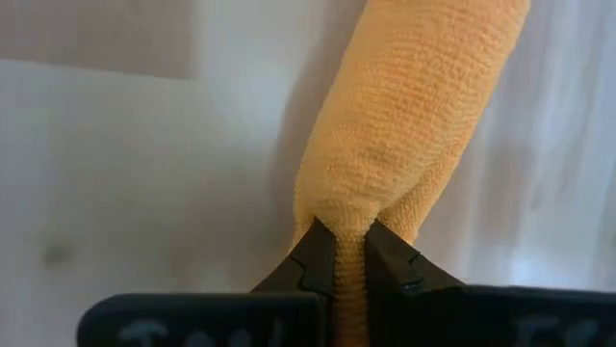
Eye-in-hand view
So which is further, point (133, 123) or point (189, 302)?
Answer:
point (133, 123)
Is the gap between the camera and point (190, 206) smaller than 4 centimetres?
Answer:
no
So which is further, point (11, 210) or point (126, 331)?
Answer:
point (11, 210)
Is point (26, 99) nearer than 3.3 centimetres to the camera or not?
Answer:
no
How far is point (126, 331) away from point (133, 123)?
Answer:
7.0 centimetres
